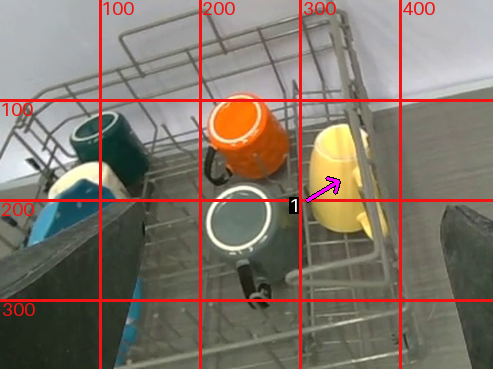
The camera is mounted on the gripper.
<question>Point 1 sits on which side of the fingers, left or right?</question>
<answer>right</answer>
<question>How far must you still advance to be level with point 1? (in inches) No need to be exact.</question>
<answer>approx. 9 inches</answer>
